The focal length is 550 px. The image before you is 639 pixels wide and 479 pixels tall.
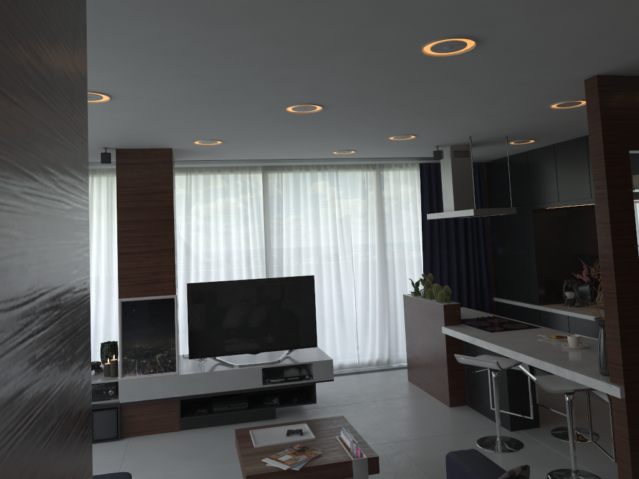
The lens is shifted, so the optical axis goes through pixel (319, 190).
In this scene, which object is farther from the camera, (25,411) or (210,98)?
(210,98)

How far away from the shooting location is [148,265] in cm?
498

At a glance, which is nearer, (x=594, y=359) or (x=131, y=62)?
(x=131, y=62)

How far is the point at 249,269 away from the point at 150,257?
1806 mm

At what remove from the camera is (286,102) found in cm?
356

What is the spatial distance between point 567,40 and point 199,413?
427 centimetres

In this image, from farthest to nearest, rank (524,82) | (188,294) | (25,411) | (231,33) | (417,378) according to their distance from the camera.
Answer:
1. (417,378)
2. (188,294)
3. (524,82)
4. (231,33)
5. (25,411)

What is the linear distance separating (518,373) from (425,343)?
1.25 meters

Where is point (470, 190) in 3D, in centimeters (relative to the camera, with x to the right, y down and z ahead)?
(159, 0, 578)

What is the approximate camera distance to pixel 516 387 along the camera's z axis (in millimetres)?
4582

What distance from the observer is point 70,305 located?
786 millimetres

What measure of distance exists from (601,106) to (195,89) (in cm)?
236

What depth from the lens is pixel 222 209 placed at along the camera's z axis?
6.69 metres

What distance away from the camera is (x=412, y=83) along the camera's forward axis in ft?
10.6

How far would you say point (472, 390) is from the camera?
5137 millimetres

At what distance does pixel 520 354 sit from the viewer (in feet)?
13.2

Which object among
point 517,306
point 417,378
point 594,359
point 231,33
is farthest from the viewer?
point 517,306

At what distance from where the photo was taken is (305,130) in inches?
179

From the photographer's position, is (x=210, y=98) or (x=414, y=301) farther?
(x=414, y=301)

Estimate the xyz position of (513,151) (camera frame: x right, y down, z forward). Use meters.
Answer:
(2.26, -0.46, 6.43)

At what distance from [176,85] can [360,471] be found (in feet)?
8.19

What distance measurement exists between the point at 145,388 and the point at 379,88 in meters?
3.38

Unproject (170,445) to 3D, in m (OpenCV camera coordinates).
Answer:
(-1.25, 2.12, 4.60)
